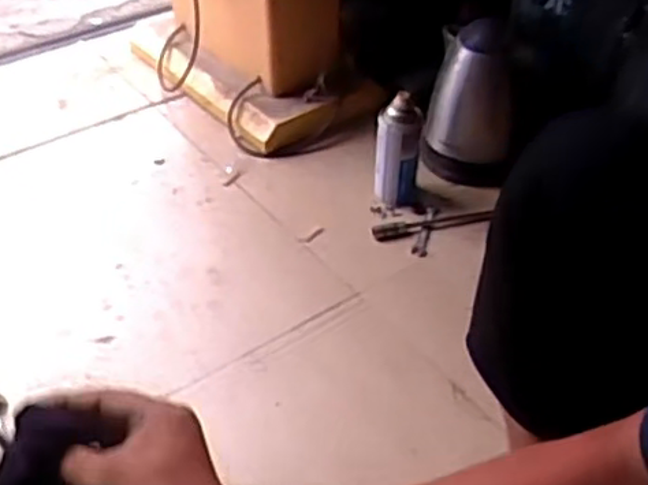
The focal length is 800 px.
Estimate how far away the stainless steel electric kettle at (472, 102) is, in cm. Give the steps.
Opposite edges: (485, 17), (459, 184)
Physical span ≈ 26.8 cm
Span in the image = sqrt((485 - 459)^2 + (184 - 17)^2) = 169 px
Distance = focal length * physical span / span in the image = 800 * 26.8 / 169 = 126.9 cm
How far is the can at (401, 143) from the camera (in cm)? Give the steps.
Opposite edges: (403, 90), (391, 210)
Physical span ≈ 18.2 cm
Span in the image = sqrt((403 - 391)^2 + (210 - 90)^2) = 121 px
Distance = focal length * physical span / span in the image = 800 * 18.2 / 121 = 120.3 cm
